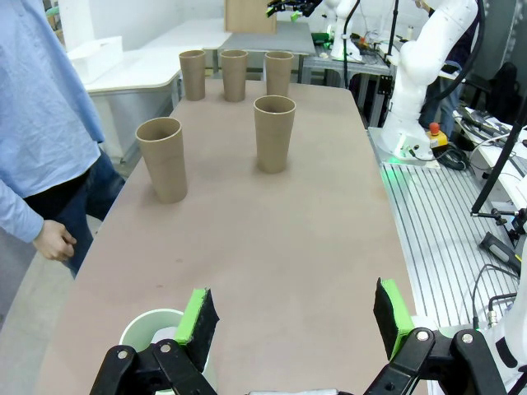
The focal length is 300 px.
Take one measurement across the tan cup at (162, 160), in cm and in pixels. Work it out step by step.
Physical size ≈ 7.3 cm
Opposite edges: (146, 163), (184, 157)
Apparent size = √((184 − 146)² + (163 − 157)²) = 38 px
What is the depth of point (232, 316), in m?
0.433
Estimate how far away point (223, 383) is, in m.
0.358
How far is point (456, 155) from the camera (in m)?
1.012
